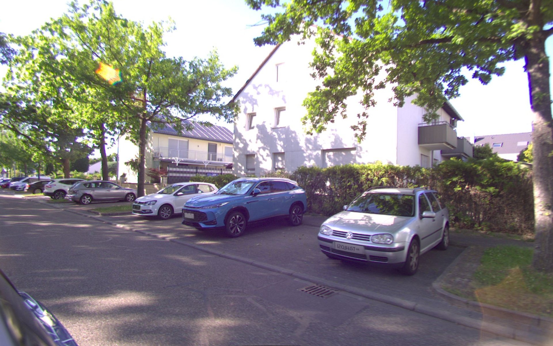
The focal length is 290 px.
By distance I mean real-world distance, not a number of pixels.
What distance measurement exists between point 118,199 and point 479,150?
2743 cm

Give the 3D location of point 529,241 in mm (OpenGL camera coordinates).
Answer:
(6705, -1767, -7489)

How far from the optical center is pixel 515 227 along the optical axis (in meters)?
8.07

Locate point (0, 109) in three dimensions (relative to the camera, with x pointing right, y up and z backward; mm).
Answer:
(-21866, 4903, -23101)

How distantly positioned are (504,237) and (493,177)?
5.36ft

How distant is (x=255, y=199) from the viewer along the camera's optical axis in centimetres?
857

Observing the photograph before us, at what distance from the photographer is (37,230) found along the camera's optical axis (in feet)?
29.1

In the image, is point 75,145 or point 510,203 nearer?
point 510,203

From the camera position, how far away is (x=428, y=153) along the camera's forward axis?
1725 cm

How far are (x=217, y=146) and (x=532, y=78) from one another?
106 ft

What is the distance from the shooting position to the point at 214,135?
118ft

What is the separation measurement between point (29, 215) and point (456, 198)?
55.6ft

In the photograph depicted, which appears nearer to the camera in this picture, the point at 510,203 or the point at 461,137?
the point at 510,203

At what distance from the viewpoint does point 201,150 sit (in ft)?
110

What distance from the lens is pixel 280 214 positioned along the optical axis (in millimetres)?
9373

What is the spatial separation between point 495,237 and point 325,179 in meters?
5.66

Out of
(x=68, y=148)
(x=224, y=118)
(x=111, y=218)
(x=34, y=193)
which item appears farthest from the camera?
(x=34, y=193)

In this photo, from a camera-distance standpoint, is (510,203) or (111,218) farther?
(111,218)

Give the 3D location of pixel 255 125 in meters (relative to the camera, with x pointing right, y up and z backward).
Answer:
(-1.05, 2.93, -18.64)

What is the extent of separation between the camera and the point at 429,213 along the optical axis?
5455mm

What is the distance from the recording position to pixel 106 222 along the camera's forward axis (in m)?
11.1

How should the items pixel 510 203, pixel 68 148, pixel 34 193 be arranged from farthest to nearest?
pixel 34 193 > pixel 68 148 > pixel 510 203

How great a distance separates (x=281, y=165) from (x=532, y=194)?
38.1 feet
